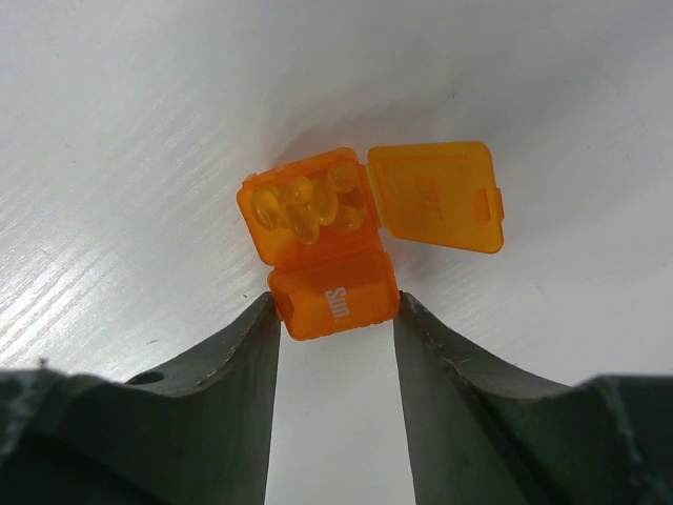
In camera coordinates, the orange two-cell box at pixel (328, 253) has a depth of 0.128 m.
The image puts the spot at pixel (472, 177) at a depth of 0.106 m.
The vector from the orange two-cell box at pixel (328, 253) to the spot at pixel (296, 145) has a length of 0.040 m.
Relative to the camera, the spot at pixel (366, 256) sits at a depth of 0.126 m.
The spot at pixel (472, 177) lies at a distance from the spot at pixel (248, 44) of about 0.080 m.
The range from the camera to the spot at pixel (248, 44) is 0.127 m.
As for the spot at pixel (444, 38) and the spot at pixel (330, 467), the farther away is the spot at pixel (330, 467).
